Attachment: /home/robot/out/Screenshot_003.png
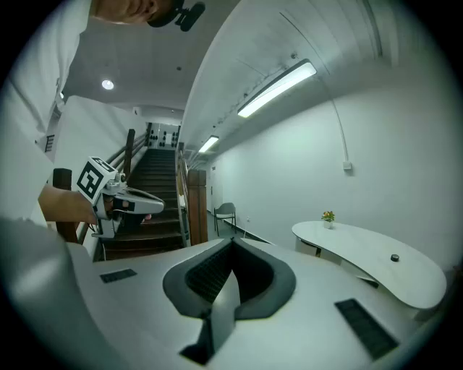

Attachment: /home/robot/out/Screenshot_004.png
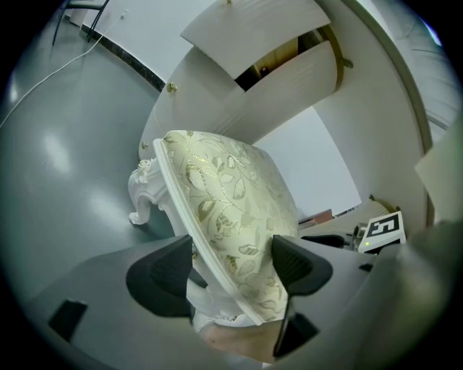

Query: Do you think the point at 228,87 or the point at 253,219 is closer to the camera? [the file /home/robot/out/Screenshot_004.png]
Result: The point at 253,219
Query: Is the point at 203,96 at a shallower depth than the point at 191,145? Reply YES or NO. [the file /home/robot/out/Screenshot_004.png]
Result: NO
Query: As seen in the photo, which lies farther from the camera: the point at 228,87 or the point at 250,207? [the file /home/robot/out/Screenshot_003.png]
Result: The point at 250,207
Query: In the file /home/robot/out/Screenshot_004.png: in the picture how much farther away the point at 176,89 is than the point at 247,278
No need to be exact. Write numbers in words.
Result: Thirteen centimetres
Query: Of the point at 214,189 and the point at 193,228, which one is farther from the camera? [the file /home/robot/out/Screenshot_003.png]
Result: The point at 214,189
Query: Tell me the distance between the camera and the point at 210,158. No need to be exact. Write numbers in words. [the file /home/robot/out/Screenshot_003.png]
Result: Three hundred forty-six centimetres
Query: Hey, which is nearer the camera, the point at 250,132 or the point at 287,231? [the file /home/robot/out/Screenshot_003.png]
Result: The point at 287,231
